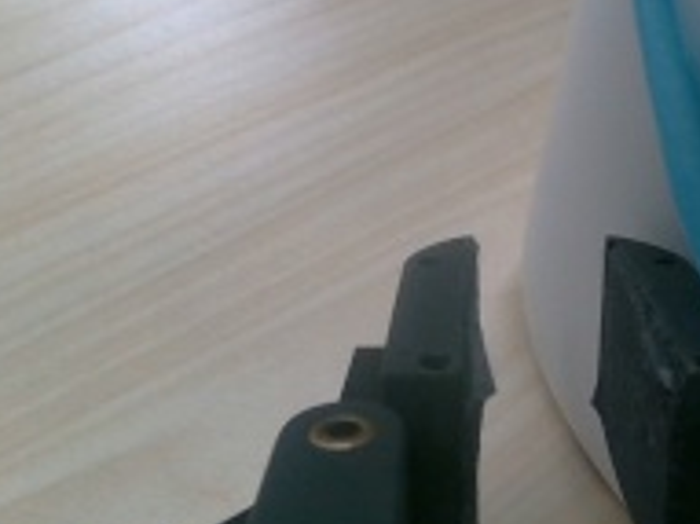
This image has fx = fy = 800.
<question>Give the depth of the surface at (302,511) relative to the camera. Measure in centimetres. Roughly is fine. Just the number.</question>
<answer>6</answer>
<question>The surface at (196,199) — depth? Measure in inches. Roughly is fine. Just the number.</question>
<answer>8</answer>
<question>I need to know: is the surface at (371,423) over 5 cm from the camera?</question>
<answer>yes</answer>
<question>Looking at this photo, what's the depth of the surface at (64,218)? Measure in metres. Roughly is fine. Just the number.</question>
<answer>0.19</answer>
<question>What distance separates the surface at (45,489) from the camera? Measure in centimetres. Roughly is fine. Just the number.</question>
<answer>16</answer>
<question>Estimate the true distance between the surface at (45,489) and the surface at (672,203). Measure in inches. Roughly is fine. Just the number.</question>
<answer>5</answer>
